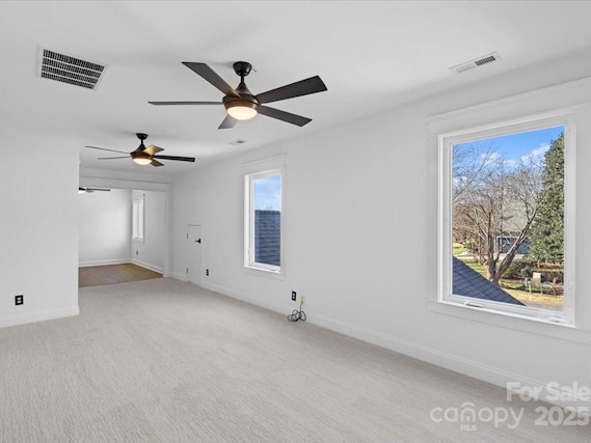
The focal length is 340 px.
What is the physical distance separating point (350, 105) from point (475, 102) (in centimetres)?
115

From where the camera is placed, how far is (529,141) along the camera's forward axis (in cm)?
289

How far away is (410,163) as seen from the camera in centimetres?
350

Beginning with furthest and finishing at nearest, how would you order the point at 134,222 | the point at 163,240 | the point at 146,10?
the point at 134,222 > the point at 163,240 > the point at 146,10

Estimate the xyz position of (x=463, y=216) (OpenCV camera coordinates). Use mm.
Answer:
(1612, -50, 3296)

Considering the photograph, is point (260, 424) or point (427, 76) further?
point (427, 76)

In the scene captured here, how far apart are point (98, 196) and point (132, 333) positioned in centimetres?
801

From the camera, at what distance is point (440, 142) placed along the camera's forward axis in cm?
331

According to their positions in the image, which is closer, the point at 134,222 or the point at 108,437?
the point at 108,437

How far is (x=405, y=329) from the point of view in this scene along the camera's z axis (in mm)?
3529

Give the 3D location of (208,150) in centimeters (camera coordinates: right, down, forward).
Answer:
(-149, -120, 562)

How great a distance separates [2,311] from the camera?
14.0ft

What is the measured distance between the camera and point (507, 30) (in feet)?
7.29

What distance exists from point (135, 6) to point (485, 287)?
3.46 metres

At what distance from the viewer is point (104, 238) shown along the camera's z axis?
10501 mm

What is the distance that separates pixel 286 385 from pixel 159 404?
1.01m

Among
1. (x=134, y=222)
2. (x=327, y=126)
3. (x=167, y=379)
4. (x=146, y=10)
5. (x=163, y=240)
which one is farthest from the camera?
(x=134, y=222)

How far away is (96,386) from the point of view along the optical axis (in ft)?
8.94

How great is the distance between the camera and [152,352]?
347 centimetres

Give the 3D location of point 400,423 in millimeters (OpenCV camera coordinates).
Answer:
(718, 1394, 2340)

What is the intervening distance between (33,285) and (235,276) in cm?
296

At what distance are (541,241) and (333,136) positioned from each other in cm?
244

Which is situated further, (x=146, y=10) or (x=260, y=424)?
(x=260, y=424)
